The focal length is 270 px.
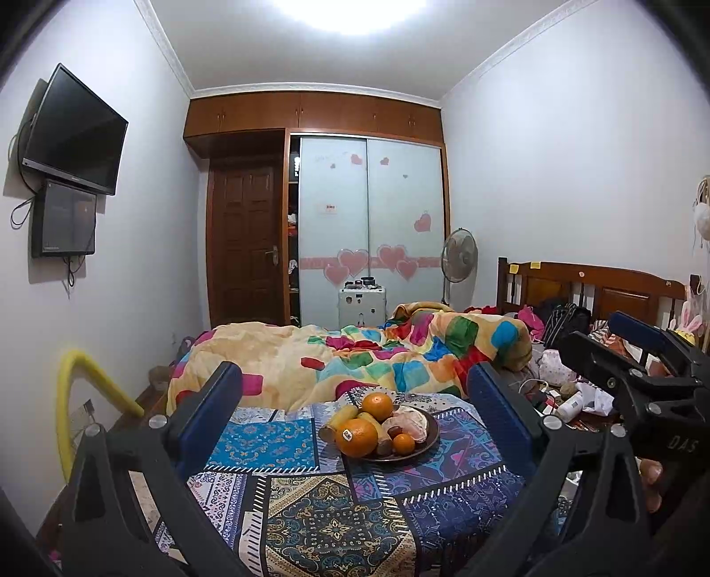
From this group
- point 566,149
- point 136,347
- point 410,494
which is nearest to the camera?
point 410,494

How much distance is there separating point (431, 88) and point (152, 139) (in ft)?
8.297

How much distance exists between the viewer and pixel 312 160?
88.71 inches

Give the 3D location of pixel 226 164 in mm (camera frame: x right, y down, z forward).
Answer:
(-1467, -1379, 2611)

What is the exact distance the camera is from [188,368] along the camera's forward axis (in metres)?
0.755

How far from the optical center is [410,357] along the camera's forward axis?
94.6 centimetres

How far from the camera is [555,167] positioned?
1201 mm

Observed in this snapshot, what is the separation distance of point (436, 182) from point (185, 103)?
2.615 metres

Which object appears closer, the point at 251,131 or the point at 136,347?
the point at 136,347

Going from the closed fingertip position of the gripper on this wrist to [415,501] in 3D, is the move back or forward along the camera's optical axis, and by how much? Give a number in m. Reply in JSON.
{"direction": "forward", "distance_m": 0.152}

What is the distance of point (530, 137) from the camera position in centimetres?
134.2

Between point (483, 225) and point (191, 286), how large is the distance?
281.4 centimetres

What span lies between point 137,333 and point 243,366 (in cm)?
119.0

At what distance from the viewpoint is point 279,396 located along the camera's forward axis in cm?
70.6

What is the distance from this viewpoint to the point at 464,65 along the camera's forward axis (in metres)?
1.642

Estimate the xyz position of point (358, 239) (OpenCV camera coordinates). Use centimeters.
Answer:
(2.5, -41.7, 239.7)

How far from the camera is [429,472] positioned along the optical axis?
344 mm

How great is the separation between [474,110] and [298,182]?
67.23 inches

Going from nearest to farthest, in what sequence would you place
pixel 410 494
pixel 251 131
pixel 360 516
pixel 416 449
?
pixel 360 516
pixel 410 494
pixel 416 449
pixel 251 131

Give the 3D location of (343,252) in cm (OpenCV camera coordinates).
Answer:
(-11.2, -29.2, 238.2)

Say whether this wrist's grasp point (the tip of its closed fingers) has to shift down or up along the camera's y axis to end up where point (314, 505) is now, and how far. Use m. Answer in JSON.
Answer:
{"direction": "down", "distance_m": 0.269}

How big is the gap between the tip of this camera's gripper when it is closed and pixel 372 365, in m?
0.805

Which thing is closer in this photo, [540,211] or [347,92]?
[540,211]

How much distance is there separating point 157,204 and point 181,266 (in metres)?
0.713

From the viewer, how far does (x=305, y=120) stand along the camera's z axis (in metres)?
2.140

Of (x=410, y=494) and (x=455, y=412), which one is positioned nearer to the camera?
(x=410, y=494)

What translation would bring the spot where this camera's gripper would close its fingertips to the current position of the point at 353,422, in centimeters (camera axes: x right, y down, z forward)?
(-0.3, 18.0, 26.3)
